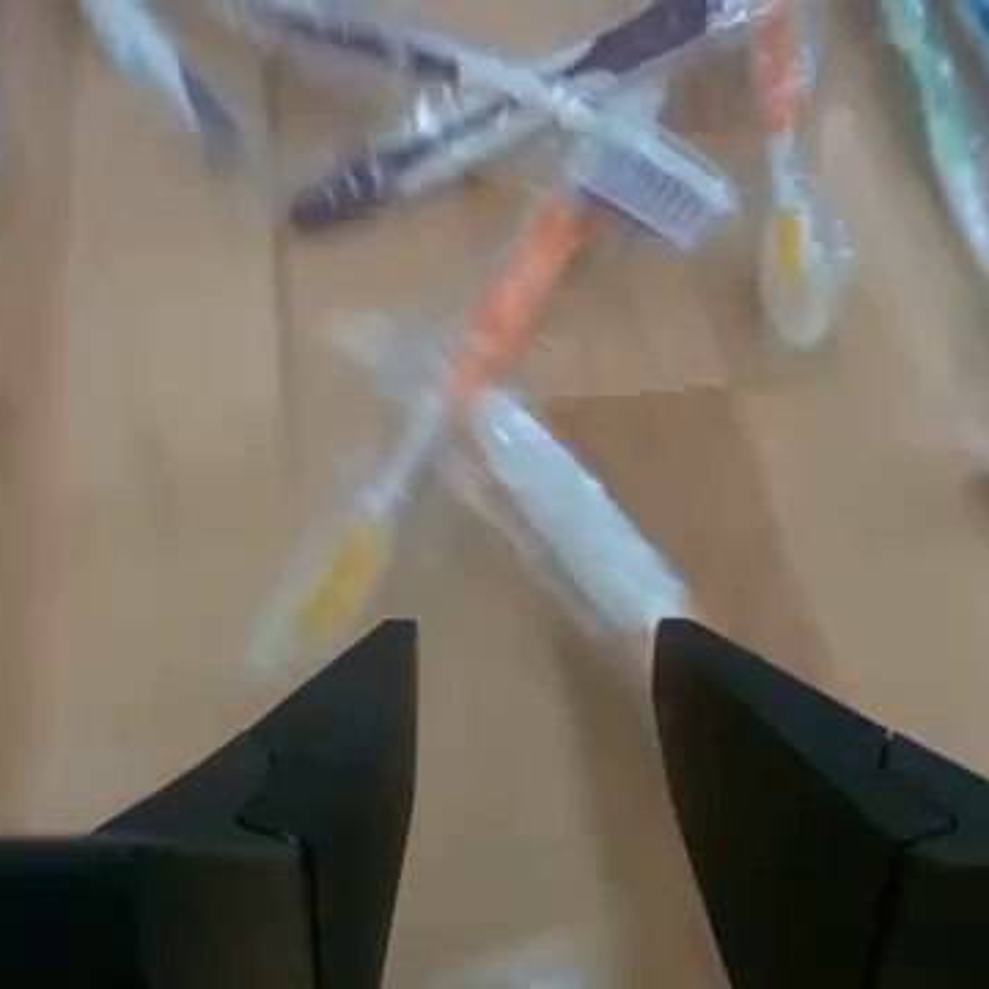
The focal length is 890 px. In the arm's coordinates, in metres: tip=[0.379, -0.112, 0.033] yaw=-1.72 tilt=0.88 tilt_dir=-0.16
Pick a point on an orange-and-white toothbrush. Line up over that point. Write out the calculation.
Orange-and-white toothbrush: at (523, 287)
Going straight down, the gripper lands at: (529, 753)
Gap right in the picture ≈ 0.002 m
Gap up in the picture ≈ 0.099 m
Picture right, in the arm's axes = (cos(yaw), sin(yaw)) = (cos(-1.72), sin(-1.72)) = (-0.149, -0.989)
Picture up, in the arm's axes = (-sin(yaw), cos(yaw)) = (0.989, -0.149)
Move = gap right × picture right + gap up × picture up = 0.002 × (-0.149, -0.989) + 0.099 × (0.989, -0.149) = (0.098, -0.017) m
New position = tip + move = (0.379, -0.112) + (0.098, -0.017) = (0.477, -0.129) m
Distance to move = √(0.098² + (-0.017)²) = 0.099 m
Already lined up (within 0.02 m)? 0.099 ≥ 0.02, so no
